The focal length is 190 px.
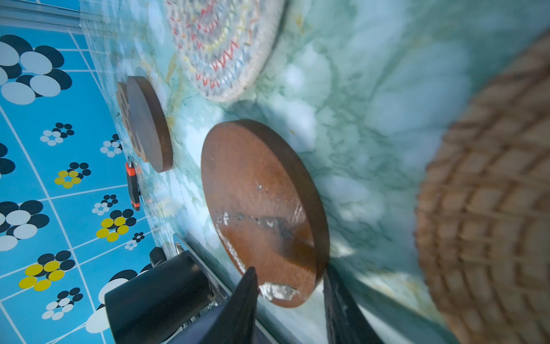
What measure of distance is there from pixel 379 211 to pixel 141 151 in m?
0.372

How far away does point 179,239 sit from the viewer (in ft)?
0.921

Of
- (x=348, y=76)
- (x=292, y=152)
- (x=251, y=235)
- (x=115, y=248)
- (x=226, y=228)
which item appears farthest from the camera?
(x=115, y=248)

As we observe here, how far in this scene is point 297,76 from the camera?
0.077 m

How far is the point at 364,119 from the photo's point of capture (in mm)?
64

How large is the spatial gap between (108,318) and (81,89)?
609 millimetres

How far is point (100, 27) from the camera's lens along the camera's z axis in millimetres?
306

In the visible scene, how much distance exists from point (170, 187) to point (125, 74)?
163 mm

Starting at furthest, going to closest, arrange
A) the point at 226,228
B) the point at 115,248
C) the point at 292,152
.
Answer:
the point at 115,248, the point at 226,228, the point at 292,152

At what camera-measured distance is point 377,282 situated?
0.078m

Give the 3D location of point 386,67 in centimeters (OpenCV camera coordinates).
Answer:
(2.8, -2.7, 5.6)

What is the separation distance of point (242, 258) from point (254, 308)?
58 millimetres

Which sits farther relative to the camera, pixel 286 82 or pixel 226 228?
pixel 226 228

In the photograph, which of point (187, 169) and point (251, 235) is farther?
point (187, 169)

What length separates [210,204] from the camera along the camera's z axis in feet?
0.498

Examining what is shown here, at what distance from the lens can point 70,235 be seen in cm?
54.0

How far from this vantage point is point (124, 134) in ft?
1.443

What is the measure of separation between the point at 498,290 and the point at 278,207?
0.238 ft

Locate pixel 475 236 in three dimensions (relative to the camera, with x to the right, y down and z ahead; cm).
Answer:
(4.6, 1.6, 4.8)

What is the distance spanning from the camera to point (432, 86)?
0.164ft

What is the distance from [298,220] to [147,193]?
19.54 inches

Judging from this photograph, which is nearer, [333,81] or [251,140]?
[333,81]

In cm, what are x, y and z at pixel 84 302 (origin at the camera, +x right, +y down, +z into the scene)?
(-62.2, 38.2, 57.9)
